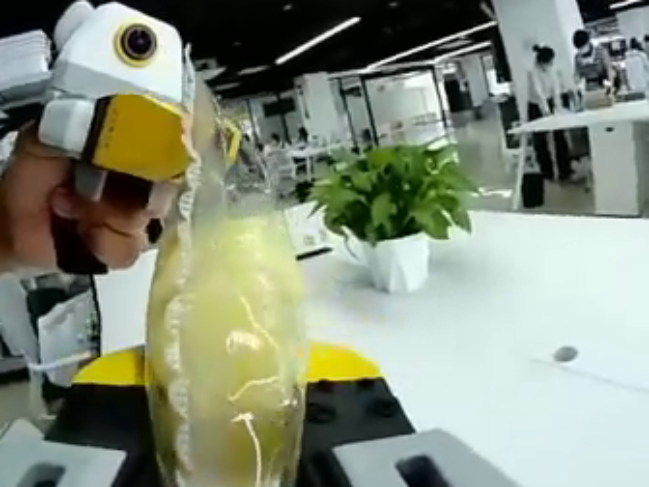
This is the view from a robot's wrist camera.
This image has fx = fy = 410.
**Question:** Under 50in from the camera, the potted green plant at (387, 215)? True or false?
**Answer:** True.

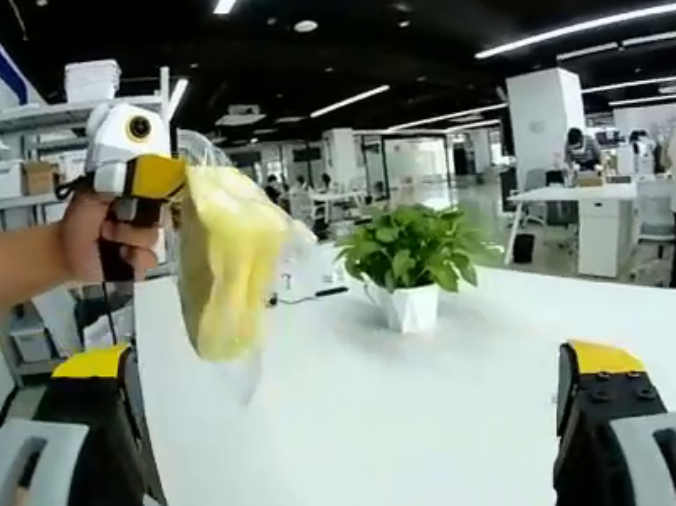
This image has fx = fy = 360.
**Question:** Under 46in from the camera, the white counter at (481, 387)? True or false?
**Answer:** True.

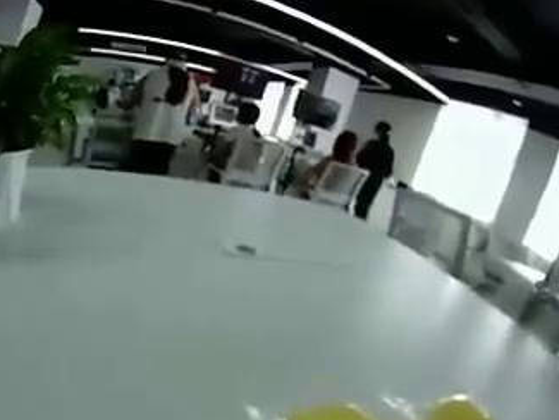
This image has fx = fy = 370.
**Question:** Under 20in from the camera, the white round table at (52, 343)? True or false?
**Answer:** True.

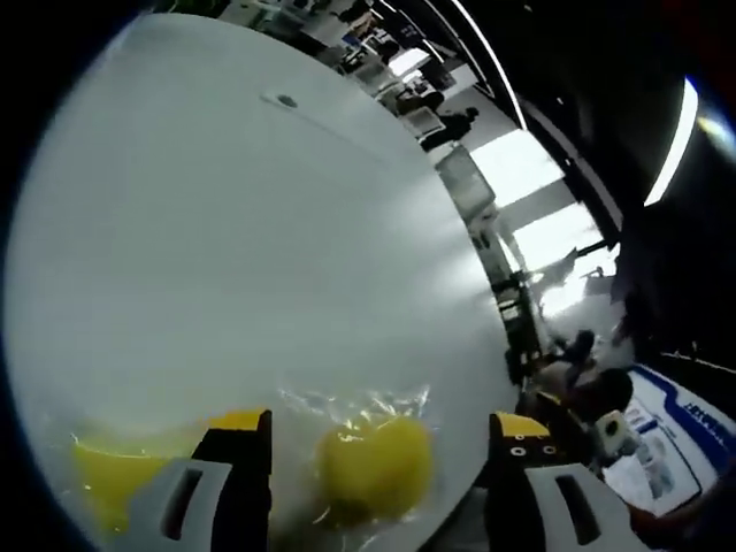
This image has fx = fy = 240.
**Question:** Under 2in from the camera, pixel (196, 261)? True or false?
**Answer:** False.

